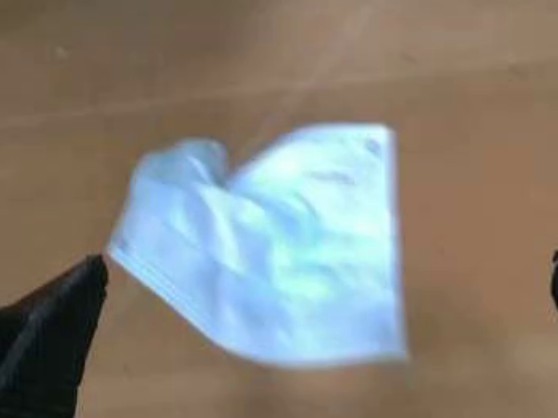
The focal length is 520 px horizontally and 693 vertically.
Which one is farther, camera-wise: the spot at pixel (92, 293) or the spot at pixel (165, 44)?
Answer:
spot at pixel (165, 44)
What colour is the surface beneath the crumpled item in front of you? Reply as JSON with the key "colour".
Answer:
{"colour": "brown"}
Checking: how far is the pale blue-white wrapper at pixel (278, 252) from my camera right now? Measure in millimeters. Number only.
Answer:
270
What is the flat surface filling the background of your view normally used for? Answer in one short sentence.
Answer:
It looks like a tabletop or floor, which is normally used to support things resting on it.
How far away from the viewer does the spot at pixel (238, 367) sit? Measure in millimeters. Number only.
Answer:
257
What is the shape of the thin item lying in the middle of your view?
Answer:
Roughly rectangular, crumpled, with a notch at the top
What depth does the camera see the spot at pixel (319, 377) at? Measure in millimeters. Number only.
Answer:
250
